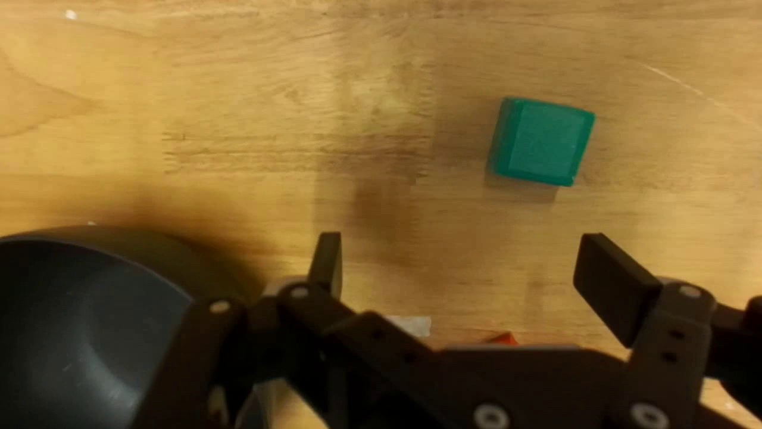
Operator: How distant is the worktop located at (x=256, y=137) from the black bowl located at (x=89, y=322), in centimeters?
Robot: About 15.6 cm
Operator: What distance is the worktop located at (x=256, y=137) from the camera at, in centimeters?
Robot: About 22.7 cm
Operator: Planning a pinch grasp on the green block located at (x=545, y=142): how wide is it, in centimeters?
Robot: About 4.0 cm
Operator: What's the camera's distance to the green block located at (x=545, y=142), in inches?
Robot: About 7.5 in
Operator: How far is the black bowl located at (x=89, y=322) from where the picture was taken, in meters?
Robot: About 0.262 m
